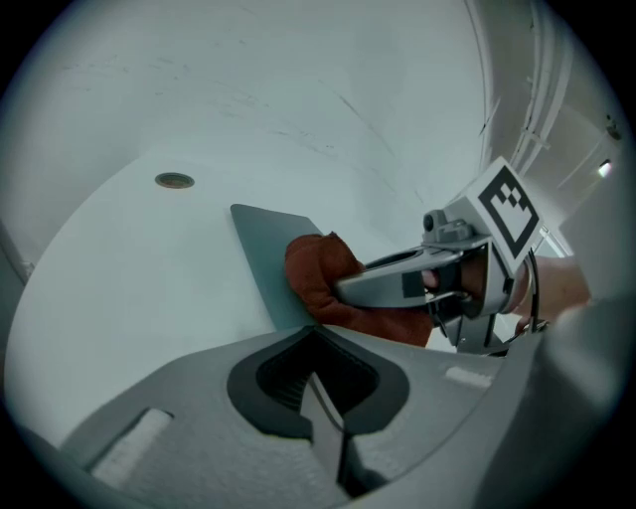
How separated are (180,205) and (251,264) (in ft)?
0.447

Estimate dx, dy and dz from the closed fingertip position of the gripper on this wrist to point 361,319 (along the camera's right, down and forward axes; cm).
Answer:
(2.9, 0.3, 0.7)

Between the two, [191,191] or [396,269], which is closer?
[396,269]

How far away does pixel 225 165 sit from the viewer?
294 millimetres

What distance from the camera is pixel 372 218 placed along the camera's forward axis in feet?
2.499

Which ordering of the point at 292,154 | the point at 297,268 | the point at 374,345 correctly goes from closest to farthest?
the point at 374,345 < the point at 297,268 < the point at 292,154

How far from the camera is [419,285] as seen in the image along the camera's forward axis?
9.2cm

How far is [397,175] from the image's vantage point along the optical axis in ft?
2.031

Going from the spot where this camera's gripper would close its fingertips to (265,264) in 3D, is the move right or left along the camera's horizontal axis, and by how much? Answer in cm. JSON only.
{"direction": "left", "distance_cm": 6.4}

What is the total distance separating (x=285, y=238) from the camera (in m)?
0.205

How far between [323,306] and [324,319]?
1.2 centimetres

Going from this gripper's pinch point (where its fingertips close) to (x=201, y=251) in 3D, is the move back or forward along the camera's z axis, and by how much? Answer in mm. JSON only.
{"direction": "forward", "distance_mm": 20}

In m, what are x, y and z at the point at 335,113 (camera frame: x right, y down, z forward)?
(0.049, -0.379, 0.322)

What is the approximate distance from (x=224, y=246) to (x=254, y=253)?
36mm

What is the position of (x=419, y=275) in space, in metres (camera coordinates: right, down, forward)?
(0.071, 0.016, 0.092)

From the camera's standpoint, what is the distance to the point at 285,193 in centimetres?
39.5

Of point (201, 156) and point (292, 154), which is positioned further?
point (292, 154)

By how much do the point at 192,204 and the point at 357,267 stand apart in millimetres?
228

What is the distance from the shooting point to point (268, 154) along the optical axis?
33.0 cm

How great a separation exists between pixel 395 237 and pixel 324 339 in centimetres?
120.5

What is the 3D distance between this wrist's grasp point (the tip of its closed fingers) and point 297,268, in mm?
54

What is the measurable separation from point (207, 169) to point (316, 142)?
0.946 ft

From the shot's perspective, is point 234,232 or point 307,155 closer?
point 234,232

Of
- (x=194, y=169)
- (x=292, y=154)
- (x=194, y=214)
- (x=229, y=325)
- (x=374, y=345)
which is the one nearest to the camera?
(x=374, y=345)

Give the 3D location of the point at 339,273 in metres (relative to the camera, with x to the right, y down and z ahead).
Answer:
(0.020, 0.020, 0.134)

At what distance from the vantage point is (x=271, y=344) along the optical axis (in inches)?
3.04

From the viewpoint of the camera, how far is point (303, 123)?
0.311m
